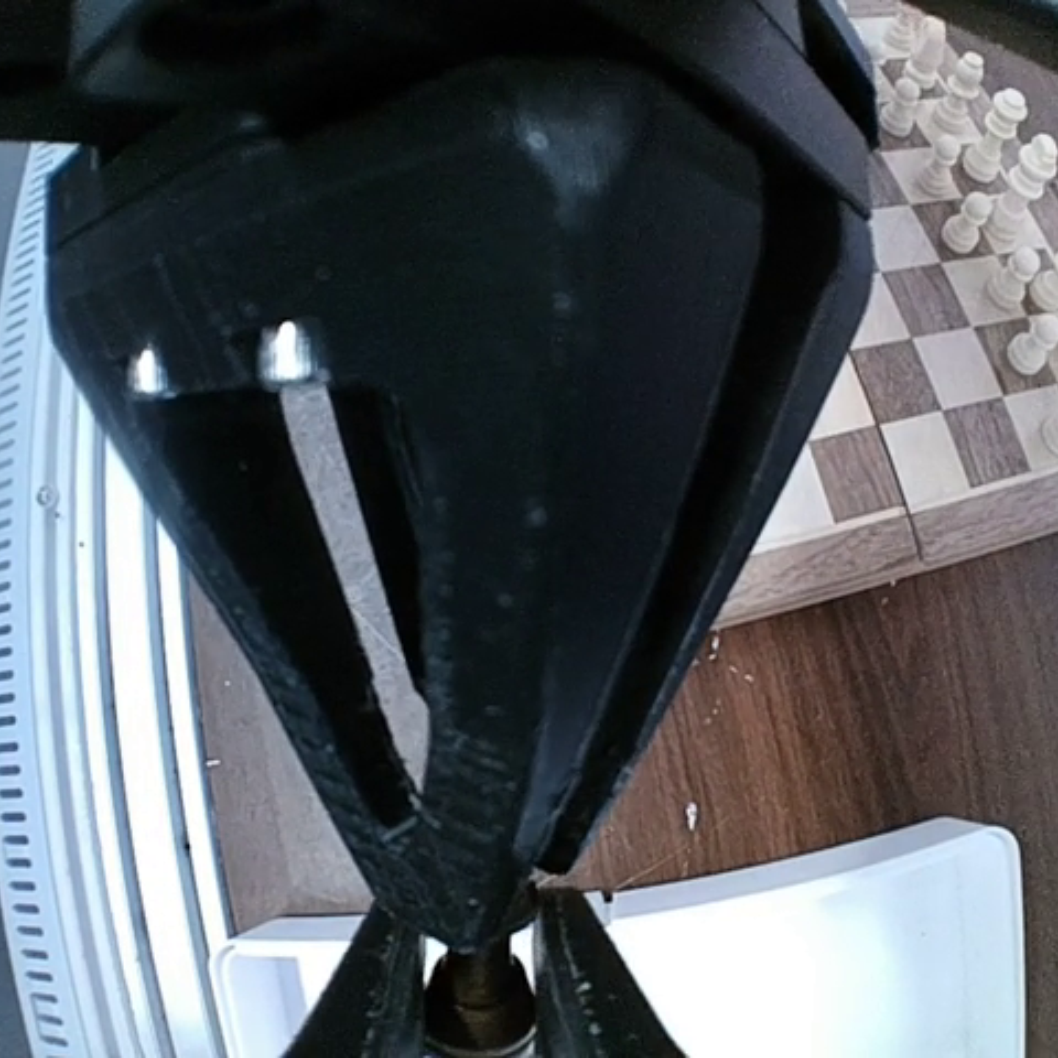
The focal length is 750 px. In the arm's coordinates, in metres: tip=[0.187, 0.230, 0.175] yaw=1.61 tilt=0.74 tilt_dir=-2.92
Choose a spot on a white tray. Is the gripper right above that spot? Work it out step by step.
White tray: at (867, 948)
Going straight down, the gripper lands at: (560, 819)
Offset right in the picture ≈ 0.110 m
Offset up in the picture ≈ -0.058 m
Picture right, in the arm's axes = (cos(yaw), sin(yaw)) = (cos(1.61), sin(1.61)) = (-0.039, 0.999)
Picture up, in the arm's axes = (-sin(yaw), cos(yaw)) = (-0.999, -0.039)
Move = offset right * picture right + offset up * picture up = 0.110 * (-0.039, 0.999) + (-0.058) * (-0.999, -0.039) = (0.054, 0.112) m
Goal = tip + move = (0.187, 0.230) + (0.054, 0.112) = (0.241, 0.342) m
Length of the move = sqrt(0.054^2 + 0.112^2) = 0.124 m
Lined up (within 0.02 m)? 0.124 >= 0.02, so no
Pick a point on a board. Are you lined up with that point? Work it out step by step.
Board: at (926, 468)
Going straight down, the gripper lands at: (560, 819)
Offset right in the picture ≈ 0.138 m
Offset up in the picture ≈ 0.110 m
Picture right, in the arm's axes = (cos(yaw), sin(yaw)) = (cos(1.61), sin(1.61)) = (-0.039, 0.999)
Picture up, in the arm's axes = (-sin(yaw), cos(yaw)) = (-0.999, -0.039)
Move = offset right * picture right + offset up * picture up = 0.138 * (-0.039, 0.999) + 0.110 * (-0.999, -0.039) = (-0.115, 0.134) m
Goal = tip + move = (0.187, 0.230) + (-0.115, 0.134) = (0.072, 0.364) m
Length of the move = sqrt((-0.115)^2 + 0.134^2) = 0.177 m
Lined up (within 0.02 m)? 0.177 >= 0.02, so no
